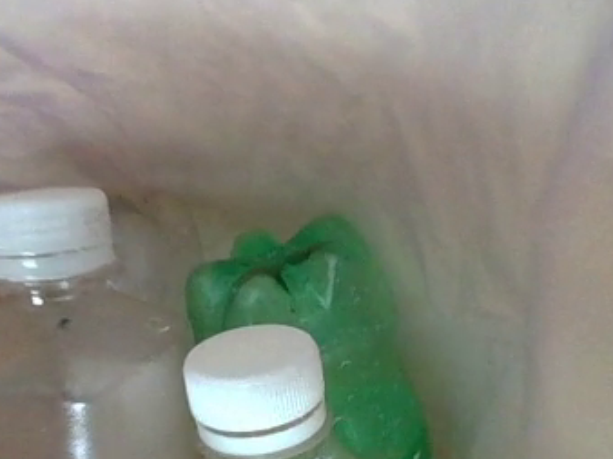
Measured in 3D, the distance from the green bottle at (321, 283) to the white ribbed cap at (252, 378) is 2.1 in.
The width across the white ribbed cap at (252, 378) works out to 1.2 in.
